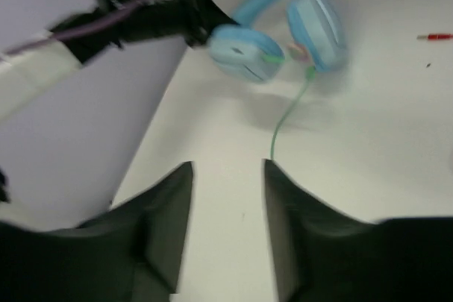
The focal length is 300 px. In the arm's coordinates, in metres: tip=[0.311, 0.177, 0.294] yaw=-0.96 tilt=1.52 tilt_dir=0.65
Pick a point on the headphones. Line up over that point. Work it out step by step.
Headphones: pixel (245, 51)
Going straight down, the gripper lands at: (390, 258)
Gap right in the image: about -0.058 m
Gap up in the image: about 0.225 m
Image right, in the arm's axes = (cos(yaw), sin(yaw)) = (cos(-0.96), sin(-0.96)) = (0.574, -0.819)
Image up, in the arm's axes = (-sin(yaw), cos(yaw)) = (0.819, 0.574)
Move = gap right * image right + gap up * image up = -0.058 * (0.574, -0.819) + 0.225 * (0.819, 0.574) = (0.151, 0.177) m
New position = tip + move = (0.311, 0.177) + (0.151, 0.177) = (0.462, 0.354) m
Distance to move = sqrt(0.151^2 + 0.177^2) = 0.233 m
Already lined up (within 0.02 m)? 0.233 >= 0.02, so no
